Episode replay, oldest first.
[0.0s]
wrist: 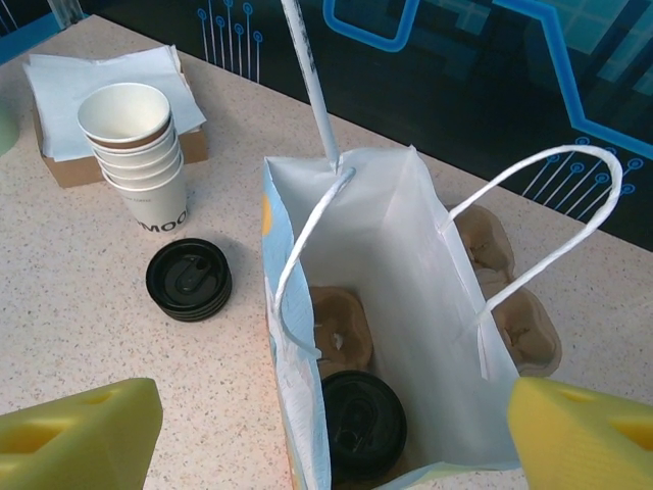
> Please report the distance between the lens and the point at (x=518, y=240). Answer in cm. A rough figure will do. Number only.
60
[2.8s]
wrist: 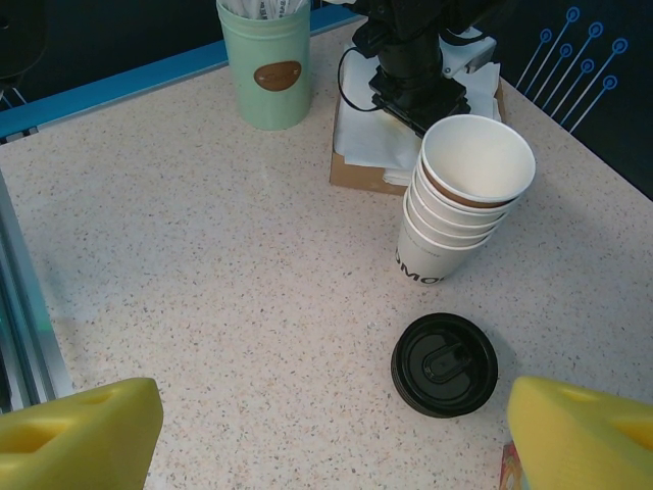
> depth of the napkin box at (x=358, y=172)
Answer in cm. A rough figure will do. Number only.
48
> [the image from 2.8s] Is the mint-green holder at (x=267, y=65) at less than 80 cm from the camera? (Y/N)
Y
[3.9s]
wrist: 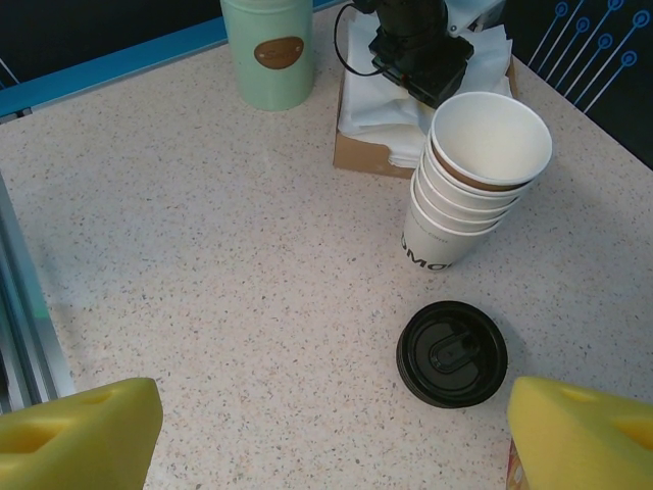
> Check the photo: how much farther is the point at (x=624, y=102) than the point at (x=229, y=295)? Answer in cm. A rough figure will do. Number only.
9
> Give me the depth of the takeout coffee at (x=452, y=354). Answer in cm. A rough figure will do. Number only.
35
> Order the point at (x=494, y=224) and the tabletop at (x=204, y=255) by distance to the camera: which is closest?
point at (x=494, y=224)
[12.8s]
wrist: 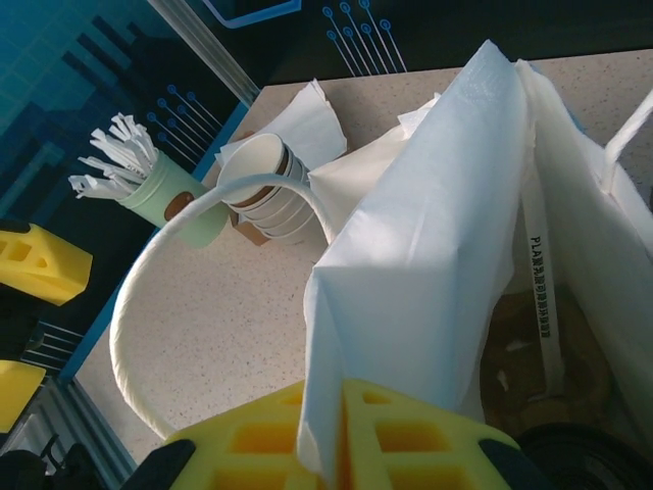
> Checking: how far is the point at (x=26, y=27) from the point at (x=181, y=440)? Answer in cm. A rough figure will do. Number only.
84
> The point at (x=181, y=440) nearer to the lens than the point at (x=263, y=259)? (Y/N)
Y
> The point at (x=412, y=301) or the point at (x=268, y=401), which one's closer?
point at (x=268, y=401)
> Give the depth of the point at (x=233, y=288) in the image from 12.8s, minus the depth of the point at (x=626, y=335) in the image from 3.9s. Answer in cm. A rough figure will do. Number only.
20
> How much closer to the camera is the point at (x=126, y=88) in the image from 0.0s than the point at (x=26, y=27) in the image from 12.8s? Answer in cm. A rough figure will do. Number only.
23
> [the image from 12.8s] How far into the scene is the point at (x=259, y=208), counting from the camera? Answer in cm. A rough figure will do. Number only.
40
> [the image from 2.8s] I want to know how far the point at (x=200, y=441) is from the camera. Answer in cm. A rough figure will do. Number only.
36
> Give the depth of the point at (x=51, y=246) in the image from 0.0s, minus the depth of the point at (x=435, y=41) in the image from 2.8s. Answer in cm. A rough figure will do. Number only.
13
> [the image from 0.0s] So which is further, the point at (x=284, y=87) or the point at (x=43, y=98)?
point at (x=284, y=87)
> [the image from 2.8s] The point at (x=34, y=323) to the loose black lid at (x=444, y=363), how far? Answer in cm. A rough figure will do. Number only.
41
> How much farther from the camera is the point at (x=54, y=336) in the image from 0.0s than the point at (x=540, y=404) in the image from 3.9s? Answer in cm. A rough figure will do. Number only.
36
